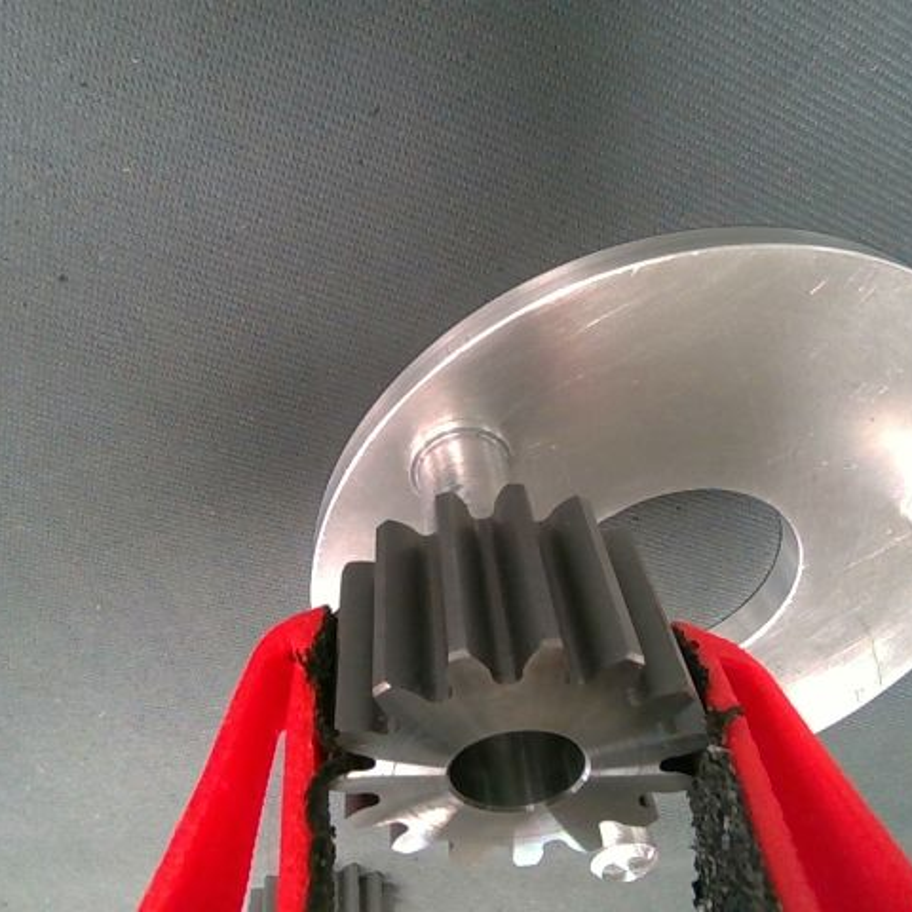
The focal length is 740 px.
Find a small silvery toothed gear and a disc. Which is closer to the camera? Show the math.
Small silvery toothed gear: at (517, 711), depth ≈ 7.4 cm
Disc: at (787, 369), depth ≈ 11.4 cm
Compare the depths: 7.4 < 11.4
Closer to the camera: small silvery toothed gear
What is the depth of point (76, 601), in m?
0.14
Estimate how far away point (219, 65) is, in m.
0.09
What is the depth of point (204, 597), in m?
0.14
